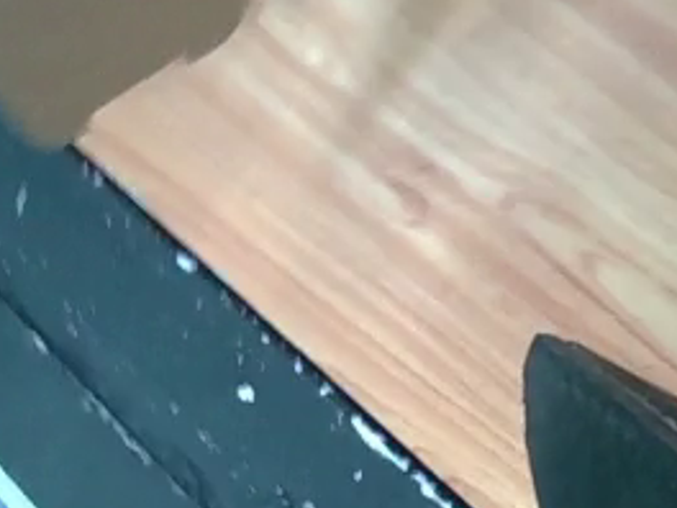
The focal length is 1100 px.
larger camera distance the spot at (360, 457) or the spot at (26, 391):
the spot at (26, 391)
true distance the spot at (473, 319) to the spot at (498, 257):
18mm
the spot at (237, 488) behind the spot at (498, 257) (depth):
51mm
